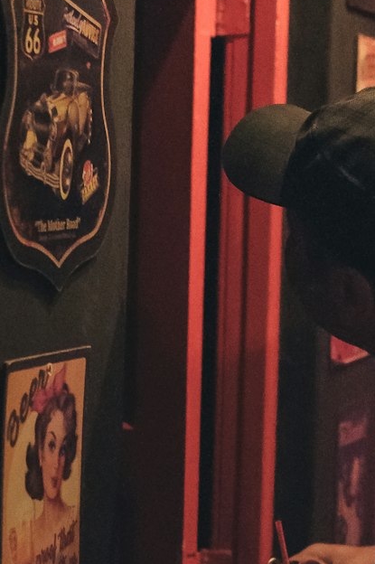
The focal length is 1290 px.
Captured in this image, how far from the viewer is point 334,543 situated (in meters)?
2.50

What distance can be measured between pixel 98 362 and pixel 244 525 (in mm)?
650

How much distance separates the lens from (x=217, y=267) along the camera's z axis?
232cm

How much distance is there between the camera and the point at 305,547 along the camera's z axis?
2340 millimetres

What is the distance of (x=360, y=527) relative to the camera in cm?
275

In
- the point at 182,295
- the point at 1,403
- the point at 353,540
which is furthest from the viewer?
the point at 353,540

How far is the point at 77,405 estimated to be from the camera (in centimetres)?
169

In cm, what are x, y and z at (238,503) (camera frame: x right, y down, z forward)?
(9, 39, 228)

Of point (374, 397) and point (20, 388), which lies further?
point (374, 397)

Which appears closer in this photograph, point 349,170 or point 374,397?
point 349,170

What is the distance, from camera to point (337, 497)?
101 inches

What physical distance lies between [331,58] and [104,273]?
0.83 m

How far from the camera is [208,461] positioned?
2.31 metres

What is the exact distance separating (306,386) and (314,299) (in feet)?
2.47

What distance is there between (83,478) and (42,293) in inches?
11.2

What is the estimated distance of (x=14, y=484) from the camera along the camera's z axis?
4.96 feet

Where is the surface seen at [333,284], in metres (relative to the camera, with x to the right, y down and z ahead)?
(0.18, 0.00, 1.60)

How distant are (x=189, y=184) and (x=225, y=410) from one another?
41 cm

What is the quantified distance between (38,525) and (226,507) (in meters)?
0.76

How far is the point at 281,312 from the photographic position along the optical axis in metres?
2.33

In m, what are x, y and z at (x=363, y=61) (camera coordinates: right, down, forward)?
(0.33, -0.42, 2.55)

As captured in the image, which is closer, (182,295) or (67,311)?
(67,311)

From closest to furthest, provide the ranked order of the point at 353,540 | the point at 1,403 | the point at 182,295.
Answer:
the point at 1,403, the point at 182,295, the point at 353,540
